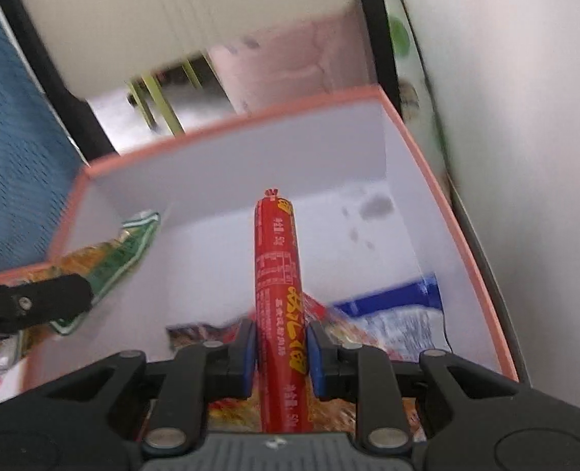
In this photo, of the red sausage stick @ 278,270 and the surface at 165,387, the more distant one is the red sausage stick @ 278,270.
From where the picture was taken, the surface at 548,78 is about 27.4 cm away.
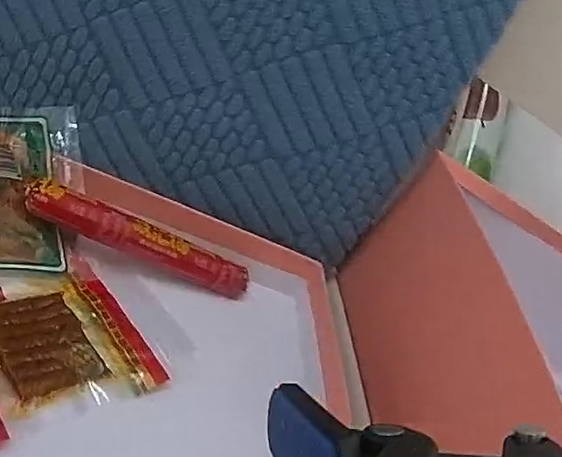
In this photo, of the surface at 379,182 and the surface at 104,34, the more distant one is the surface at 379,182.
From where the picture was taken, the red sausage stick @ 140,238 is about 35.5 cm away.
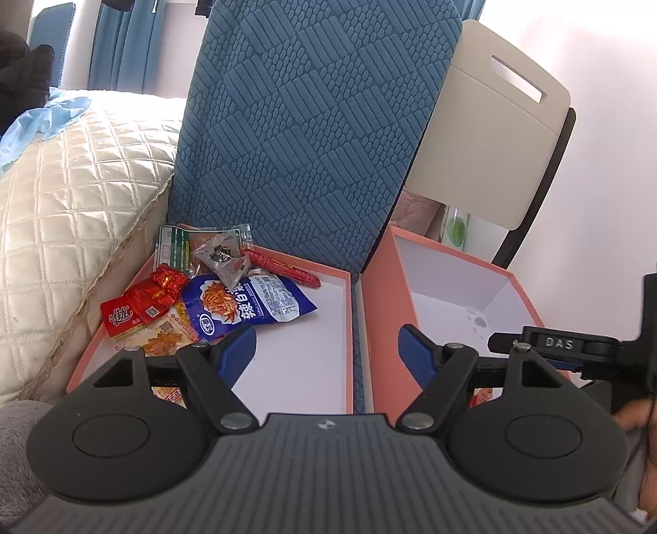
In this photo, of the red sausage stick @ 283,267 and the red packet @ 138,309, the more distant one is the red sausage stick.
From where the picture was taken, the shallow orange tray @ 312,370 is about 38.1 cm away.
